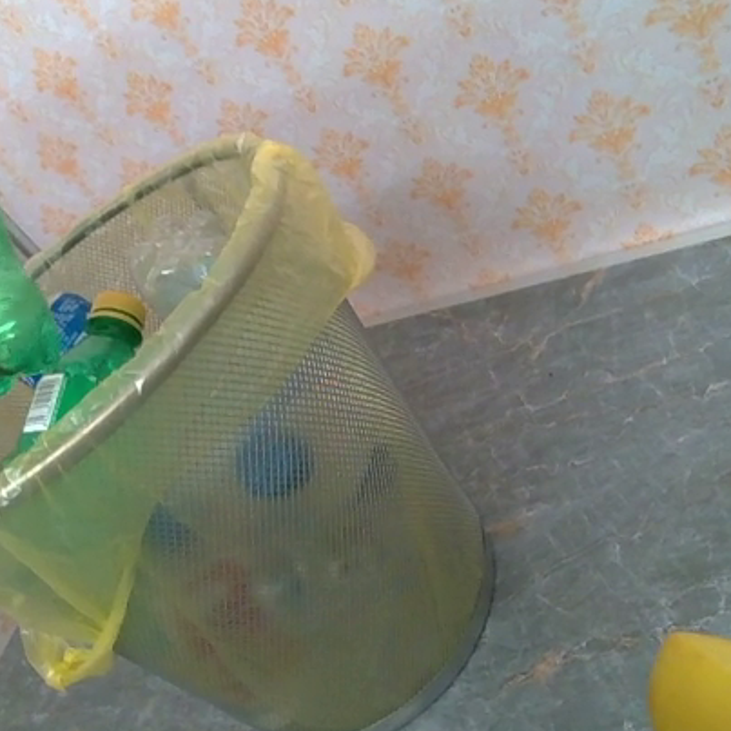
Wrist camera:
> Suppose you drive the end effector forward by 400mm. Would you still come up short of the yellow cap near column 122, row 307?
Nope
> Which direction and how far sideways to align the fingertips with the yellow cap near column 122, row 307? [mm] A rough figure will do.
94mm to the left
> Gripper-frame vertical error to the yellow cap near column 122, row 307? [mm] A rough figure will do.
51mm down
